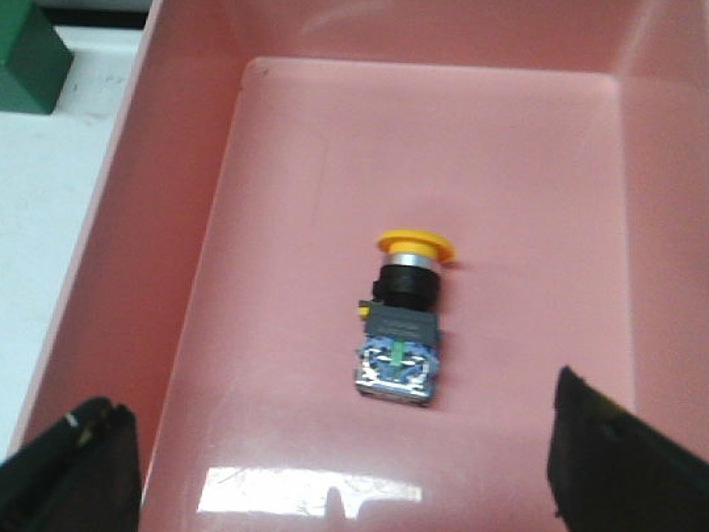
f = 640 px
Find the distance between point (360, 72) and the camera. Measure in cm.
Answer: 38.4
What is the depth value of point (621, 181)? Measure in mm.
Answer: 345
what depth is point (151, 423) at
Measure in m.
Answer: 0.298
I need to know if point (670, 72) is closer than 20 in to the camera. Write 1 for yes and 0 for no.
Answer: 1
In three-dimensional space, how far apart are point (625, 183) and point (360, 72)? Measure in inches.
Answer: 6.3
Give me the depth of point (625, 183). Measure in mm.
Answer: 343
